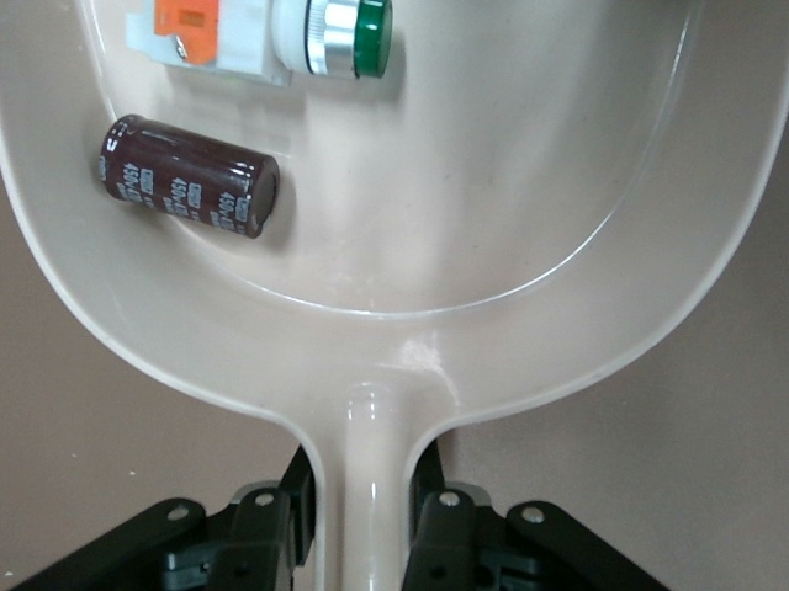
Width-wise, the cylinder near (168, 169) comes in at 3 centimetres.
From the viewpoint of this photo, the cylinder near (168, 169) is 16 centimetres away.
